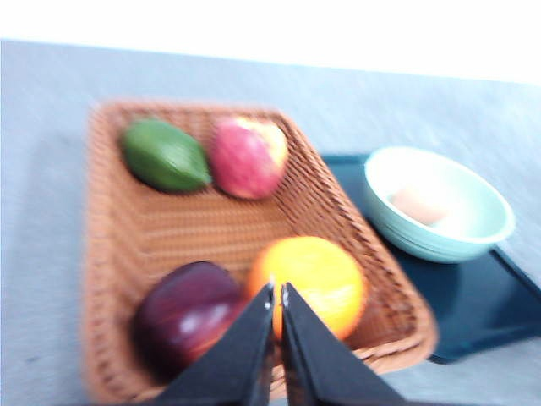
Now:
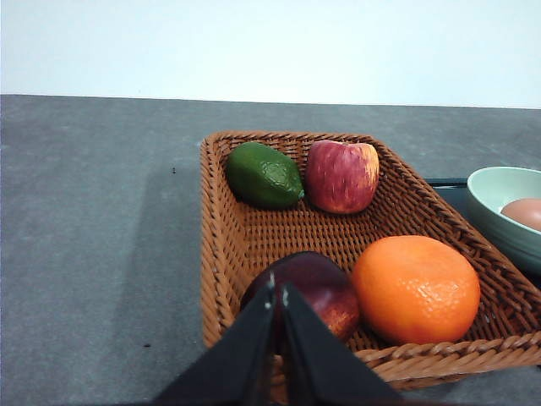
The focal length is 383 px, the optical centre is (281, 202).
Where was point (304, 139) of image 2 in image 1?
[212, 113]
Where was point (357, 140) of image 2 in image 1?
[267, 117]
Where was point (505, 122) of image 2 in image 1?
[415, 89]
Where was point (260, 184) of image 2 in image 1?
[161, 170]
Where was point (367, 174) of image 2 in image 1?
[273, 162]
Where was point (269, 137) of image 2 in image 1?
[172, 110]
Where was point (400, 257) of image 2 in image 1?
[293, 265]
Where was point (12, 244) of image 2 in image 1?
out of view
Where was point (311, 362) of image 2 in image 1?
on the gripper
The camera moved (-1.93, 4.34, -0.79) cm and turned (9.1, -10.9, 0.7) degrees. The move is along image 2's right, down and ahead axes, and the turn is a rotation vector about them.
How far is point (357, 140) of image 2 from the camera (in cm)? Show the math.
In image 1: (267, 117)
Lens distortion: small
With the camera's turn undone = (267, 117) rotated by (-9.1, 10.9, -0.7) degrees = (339, 178)
Disparity in y = 178 - 140 = 38 px
Pixels from centre = 178 - 202 = -24 px
Depth = (focal length * move down - pixels from centre * move ahead) / disparity = (383 * 4.34 - (-24) * (-0.79)) / 38 = (1662.22 - 18.96) / 38 = 1643.26 / 38 = 43.2 cm
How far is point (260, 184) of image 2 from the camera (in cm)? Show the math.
In image 1: (161, 170)
Lens distortion: small
With the camera's turn undone = (161, 170) rotated by (-9.1, 10.9, -0.7) degrees = (238, 232)
Disparity in y = 232 - 184 = 48 px
Pixels from centre = 232 - 202 = 30 px
Depth = (focal length * move down - pixels from centre * move ahead) / disparity = (383 * 4.34 - 30 * (-0.79)) / 48 = (1662.22 - (-23.7)) / 48 = 1685.92 / 48 = 35.1 cm
